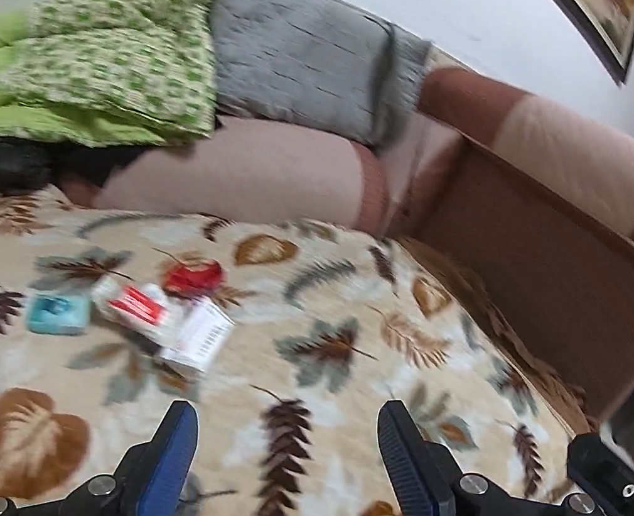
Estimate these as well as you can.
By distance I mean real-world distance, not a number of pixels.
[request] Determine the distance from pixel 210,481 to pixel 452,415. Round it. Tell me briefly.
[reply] 34 cm or so.
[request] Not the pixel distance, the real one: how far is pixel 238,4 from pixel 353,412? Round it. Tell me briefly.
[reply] About 86 cm.
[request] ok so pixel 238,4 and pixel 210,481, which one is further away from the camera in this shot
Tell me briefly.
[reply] Pixel 238,4.
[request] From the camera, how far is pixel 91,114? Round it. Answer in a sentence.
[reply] That's 60 cm.
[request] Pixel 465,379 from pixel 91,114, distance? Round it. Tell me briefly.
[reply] Approximately 81 cm.
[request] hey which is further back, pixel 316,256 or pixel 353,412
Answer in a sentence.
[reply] The farther one is pixel 316,256.
